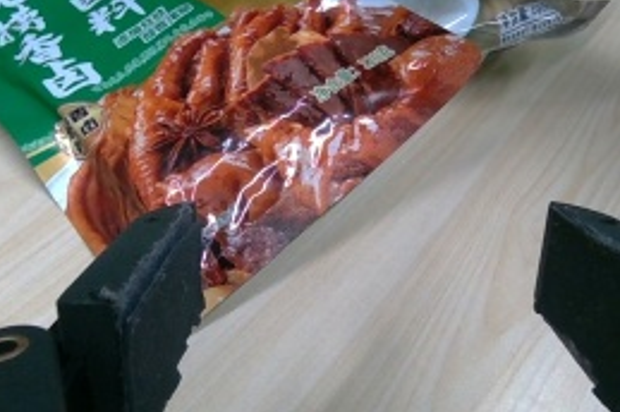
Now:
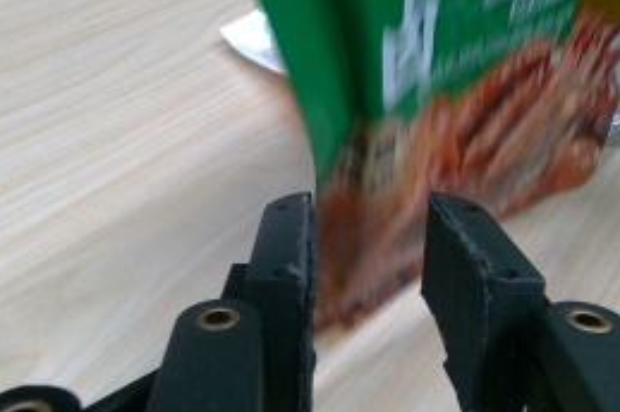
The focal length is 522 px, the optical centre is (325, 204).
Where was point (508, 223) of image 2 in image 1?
[443, 122]
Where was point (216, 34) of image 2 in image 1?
out of view
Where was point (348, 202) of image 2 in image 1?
moved
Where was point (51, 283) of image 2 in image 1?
out of view
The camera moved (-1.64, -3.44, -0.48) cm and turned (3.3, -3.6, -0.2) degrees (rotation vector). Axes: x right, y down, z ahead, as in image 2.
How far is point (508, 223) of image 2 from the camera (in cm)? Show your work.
Same point in image 1: (443, 122)
Lens distortion: small
Without the rotation = (443, 122) rotated by (-3.3, 3.6, 0.2) degrees = (477, 152)
Parallax in y = 152 - 223 = -71 px
Pixels from centre = 152 - 204 = -52 px
Depth = (focal length * move down - pixels from centre * move ahead) / parallax = (522 * (-3.44) - (-52) * (-0.48)) / (-71) = (-1795.68 - 24.96) / (-71) = -1820.64 / (-71) = 25.6 cm
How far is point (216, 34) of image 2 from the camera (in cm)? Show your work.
Same point in image 1: out of view, so can't triangulate
Depth by eye: about 33.7 cm
